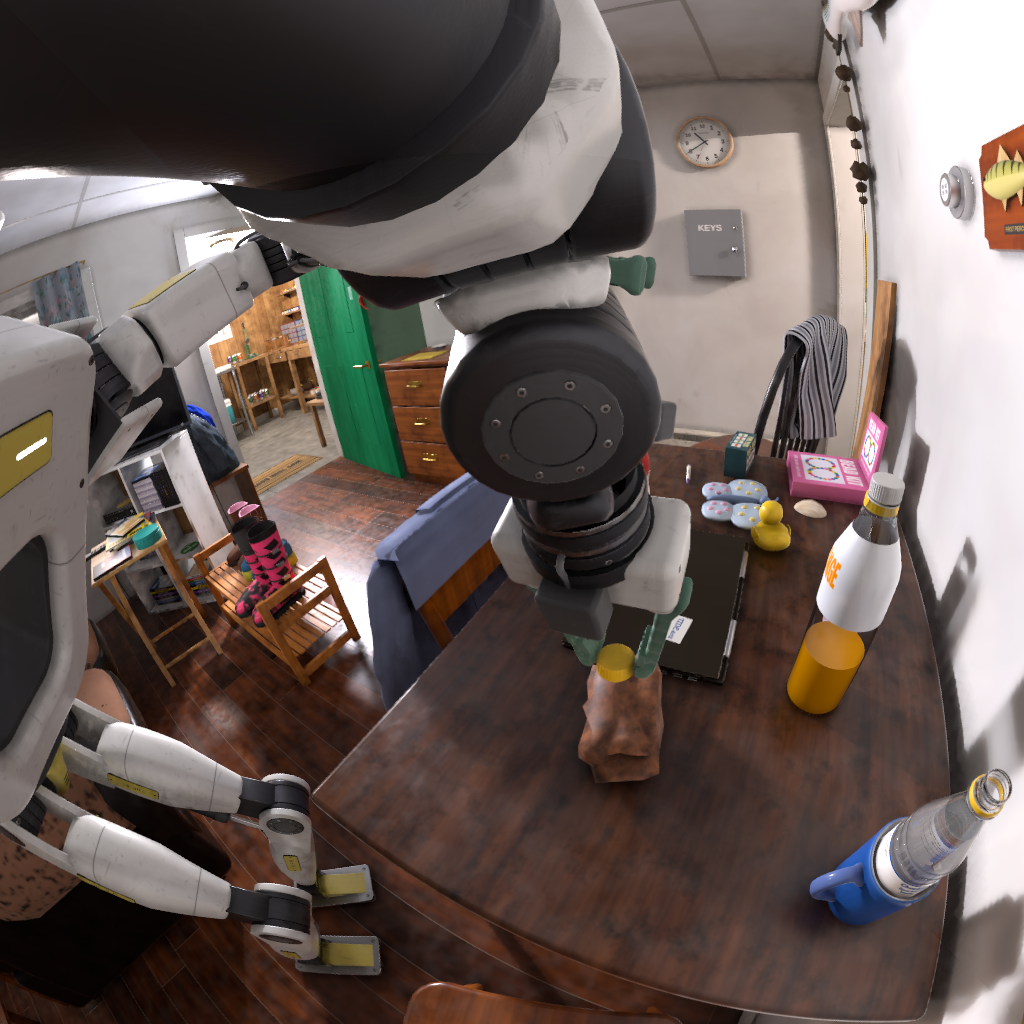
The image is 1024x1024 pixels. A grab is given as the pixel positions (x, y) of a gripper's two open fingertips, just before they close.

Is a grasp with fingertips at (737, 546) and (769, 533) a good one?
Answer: No

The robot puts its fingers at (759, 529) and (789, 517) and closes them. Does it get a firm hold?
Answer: Yes

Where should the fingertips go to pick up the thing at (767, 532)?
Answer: [[750, 523], [791, 524]]

